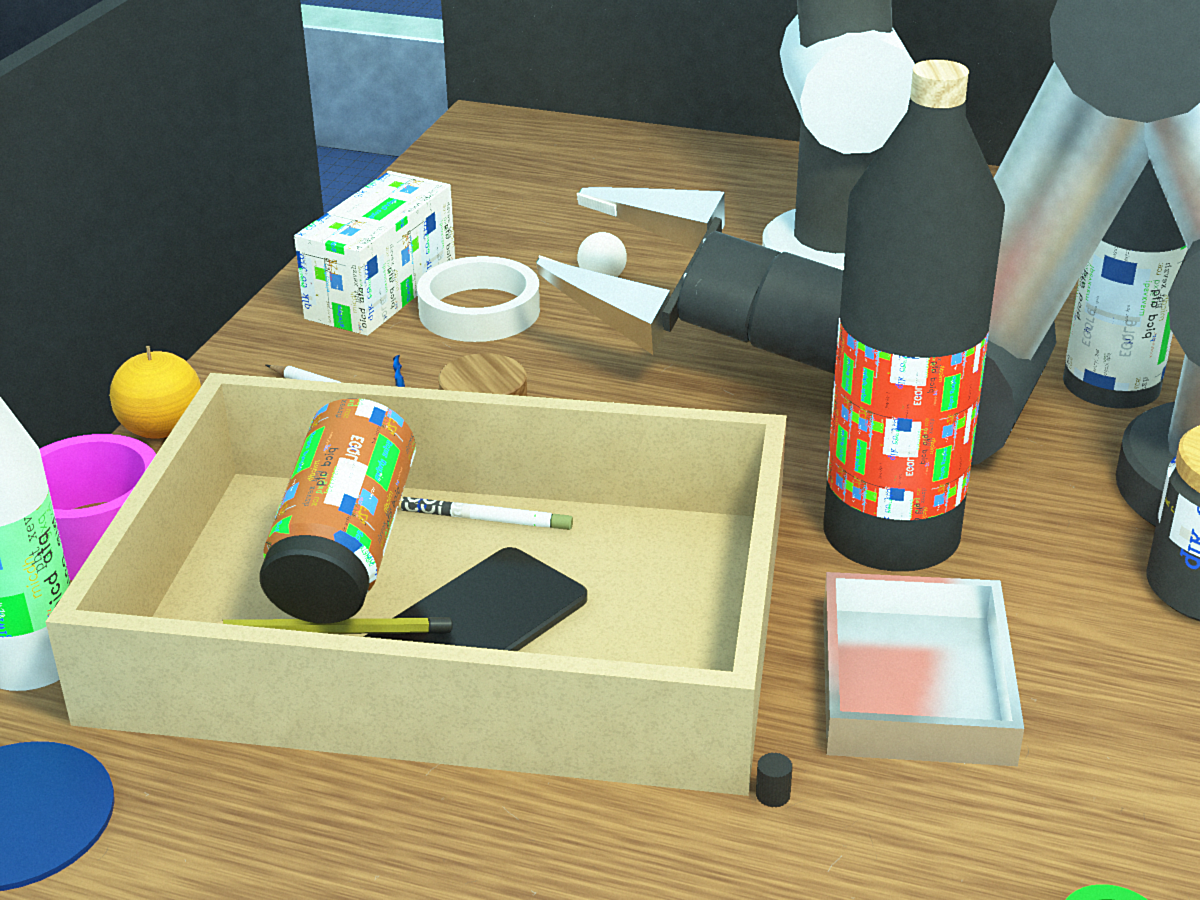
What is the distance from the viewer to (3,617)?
0.950 meters

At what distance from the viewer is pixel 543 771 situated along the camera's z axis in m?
0.919

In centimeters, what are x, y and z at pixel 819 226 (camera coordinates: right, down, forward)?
(17.3, -17.6, 134.0)

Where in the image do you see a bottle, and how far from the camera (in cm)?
(913, 333), 97.0 cm

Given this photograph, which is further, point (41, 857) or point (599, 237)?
point (599, 237)

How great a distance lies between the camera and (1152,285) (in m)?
1.164

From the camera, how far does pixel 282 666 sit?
90.5 centimetres

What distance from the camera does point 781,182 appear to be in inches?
60.64

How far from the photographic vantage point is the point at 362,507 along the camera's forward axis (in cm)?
95.9

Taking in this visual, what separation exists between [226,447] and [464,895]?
1.327 ft

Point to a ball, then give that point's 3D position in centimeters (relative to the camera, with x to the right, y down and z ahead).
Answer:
(602, 254), at (0.2, -15.6, 135.8)

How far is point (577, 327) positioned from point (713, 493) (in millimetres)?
268

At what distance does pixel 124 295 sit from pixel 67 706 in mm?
643

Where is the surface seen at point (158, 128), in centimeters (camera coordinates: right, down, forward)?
(-39.3, -28.7, 151.9)

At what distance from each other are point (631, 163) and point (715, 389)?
402 millimetres

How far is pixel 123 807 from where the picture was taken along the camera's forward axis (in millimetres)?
903

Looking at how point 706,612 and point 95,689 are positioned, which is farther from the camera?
point 706,612

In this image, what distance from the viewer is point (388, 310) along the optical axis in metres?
1.334

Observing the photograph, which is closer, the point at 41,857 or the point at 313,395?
the point at 41,857
